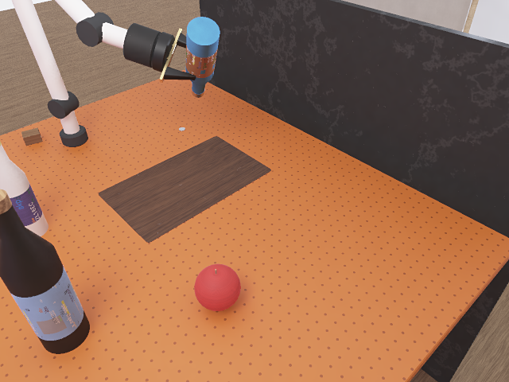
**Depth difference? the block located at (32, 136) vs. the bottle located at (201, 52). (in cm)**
By about 35.6 centimeters.

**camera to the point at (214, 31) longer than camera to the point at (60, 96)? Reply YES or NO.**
NO

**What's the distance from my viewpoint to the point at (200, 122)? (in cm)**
Maybe 123.3 centimeters.

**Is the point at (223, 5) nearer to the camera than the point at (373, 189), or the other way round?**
It's the point at (373, 189).

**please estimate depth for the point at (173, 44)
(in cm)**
That's 87.5 centimeters.

